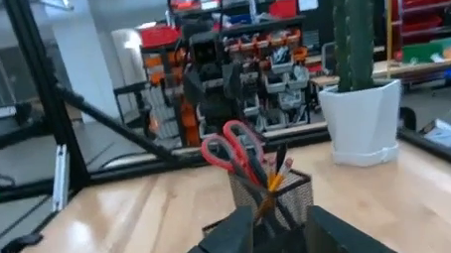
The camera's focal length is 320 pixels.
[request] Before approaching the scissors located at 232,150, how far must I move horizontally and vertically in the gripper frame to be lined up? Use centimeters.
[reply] Left by 2.8 centimeters, down by 6.6 centimeters
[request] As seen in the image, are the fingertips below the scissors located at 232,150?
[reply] Yes
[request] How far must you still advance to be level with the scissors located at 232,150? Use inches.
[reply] 10.7 inches
